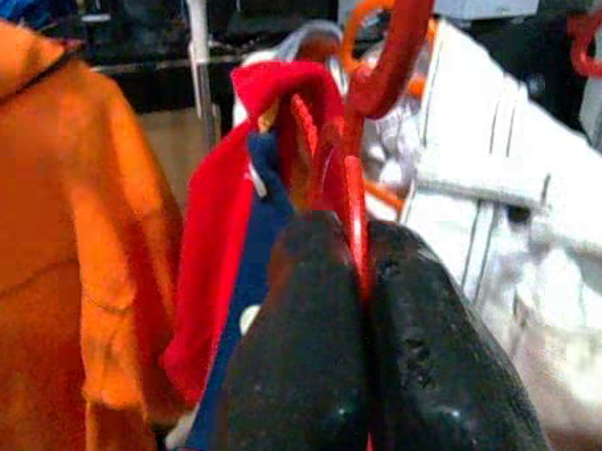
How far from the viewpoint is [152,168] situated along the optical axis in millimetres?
411

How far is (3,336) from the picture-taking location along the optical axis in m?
0.388

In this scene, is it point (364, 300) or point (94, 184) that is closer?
point (364, 300)

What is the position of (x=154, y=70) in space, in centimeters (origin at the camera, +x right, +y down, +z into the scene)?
(-22.0, -23.4, 80.2)

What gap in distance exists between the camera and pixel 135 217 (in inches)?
16.06

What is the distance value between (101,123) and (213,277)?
0.446 ft

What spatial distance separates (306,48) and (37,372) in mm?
328

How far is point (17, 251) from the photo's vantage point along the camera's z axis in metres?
0.371

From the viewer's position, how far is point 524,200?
16.0 centimetres

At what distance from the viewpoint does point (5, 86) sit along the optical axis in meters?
0.320

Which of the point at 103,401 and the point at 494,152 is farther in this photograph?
the point at 103,401

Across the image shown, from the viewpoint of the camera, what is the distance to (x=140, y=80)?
80.1 centimetres

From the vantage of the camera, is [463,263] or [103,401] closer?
[463,263]

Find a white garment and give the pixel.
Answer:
[549, 278]

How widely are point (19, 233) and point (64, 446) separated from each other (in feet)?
0.657

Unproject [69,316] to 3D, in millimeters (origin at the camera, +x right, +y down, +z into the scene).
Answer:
(-175, 69, 416)

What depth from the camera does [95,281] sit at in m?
0.396

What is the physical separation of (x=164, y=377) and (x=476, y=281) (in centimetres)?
35.4
